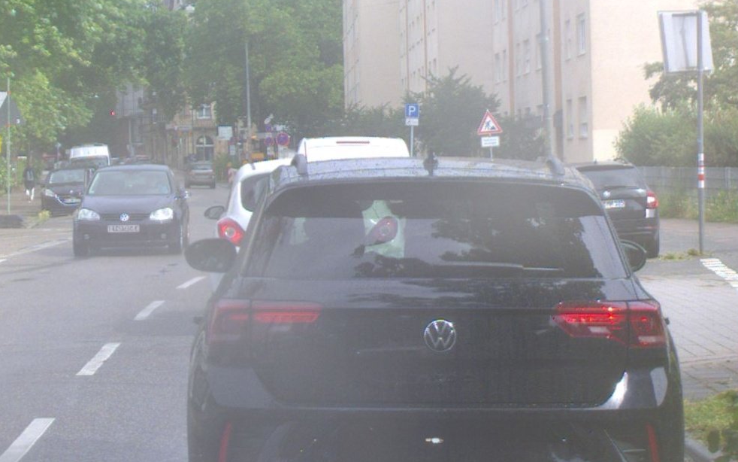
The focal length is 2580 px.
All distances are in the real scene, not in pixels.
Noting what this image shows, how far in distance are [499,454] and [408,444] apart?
1.02ft

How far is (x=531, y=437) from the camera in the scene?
8.68m

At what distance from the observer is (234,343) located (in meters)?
8.80

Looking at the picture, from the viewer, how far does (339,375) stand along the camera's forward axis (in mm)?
8798

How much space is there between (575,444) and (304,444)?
0.98 m

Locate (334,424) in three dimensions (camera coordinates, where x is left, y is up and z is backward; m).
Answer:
(0.12, -0.65, -8.73)

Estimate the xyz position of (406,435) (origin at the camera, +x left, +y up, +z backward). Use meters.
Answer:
(-0.12, -0.68, -8.68)

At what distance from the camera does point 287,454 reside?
8784mm

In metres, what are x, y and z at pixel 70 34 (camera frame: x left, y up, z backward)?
(7.64, 5.00, -65.70)

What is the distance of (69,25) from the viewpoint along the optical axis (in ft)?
216

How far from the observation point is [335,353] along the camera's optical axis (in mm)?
8755

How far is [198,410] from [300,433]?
1.16ft

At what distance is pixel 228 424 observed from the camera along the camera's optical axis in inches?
345

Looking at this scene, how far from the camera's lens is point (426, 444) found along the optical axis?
8748 millimetres

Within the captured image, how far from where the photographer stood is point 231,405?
28.8 feet
